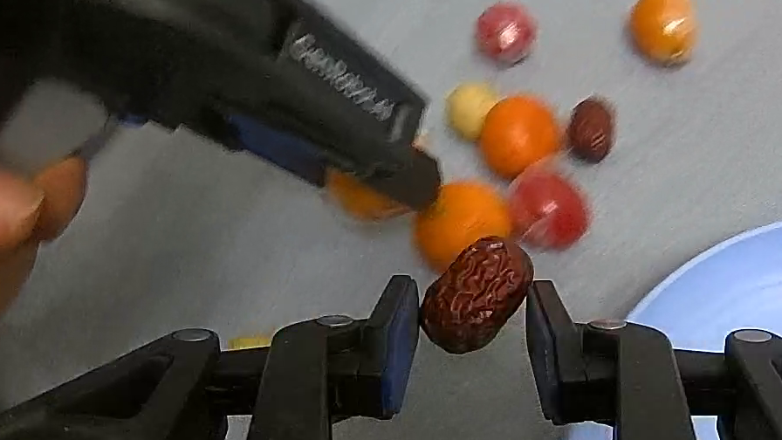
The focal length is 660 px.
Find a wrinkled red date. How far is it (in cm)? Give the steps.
Location: (481, 291)
Opposite edges: (433, 342), (521, 248)
Size in the image = √((521 − 433)² + (342 − 248)²) = 129 px
Actual size ≈ 3.0 cm
Distance = focal length × actual size / size in the image = 660 × 3.0 / 129 = 15.3 cm
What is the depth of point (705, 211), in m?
0.262
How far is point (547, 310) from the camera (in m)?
0.120
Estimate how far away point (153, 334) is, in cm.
24.9
